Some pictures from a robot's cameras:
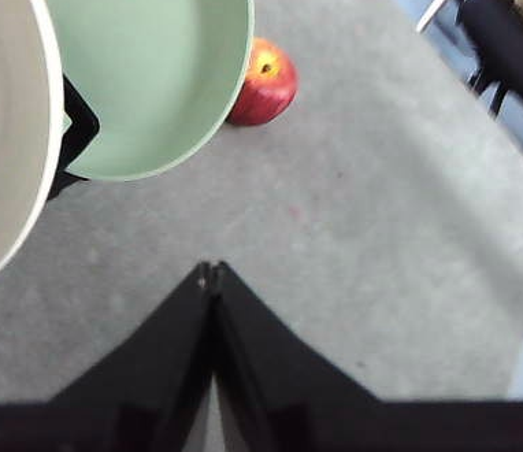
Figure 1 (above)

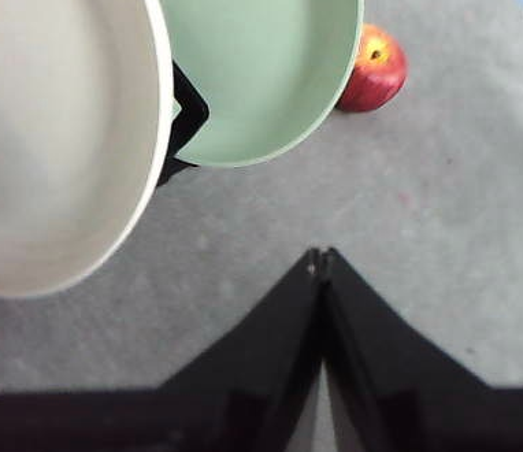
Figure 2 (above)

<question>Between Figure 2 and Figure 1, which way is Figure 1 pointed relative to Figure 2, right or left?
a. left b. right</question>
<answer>b</answer>
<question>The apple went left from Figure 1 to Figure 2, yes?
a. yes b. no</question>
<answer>b</answer>
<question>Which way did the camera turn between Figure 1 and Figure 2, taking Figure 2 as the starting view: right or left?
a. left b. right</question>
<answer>b</answer>
